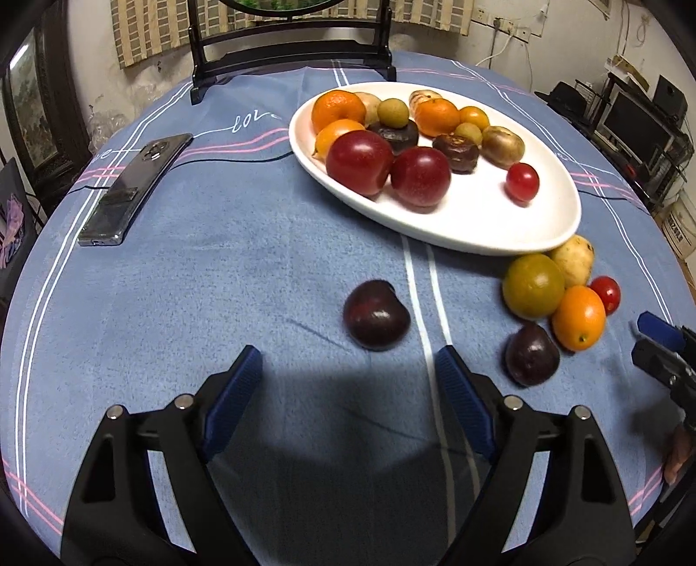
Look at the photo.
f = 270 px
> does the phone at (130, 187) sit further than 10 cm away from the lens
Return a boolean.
true
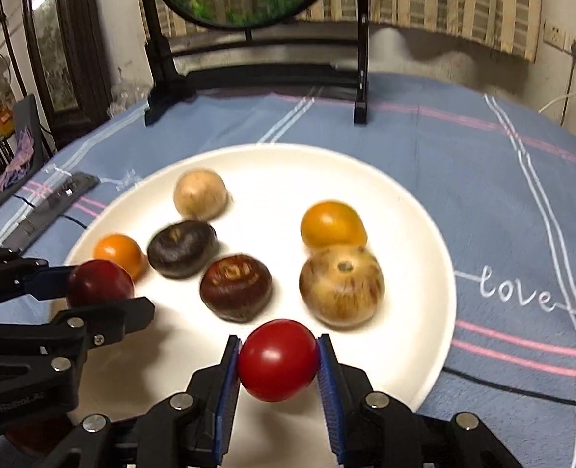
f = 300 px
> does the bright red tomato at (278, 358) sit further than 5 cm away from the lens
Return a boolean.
true
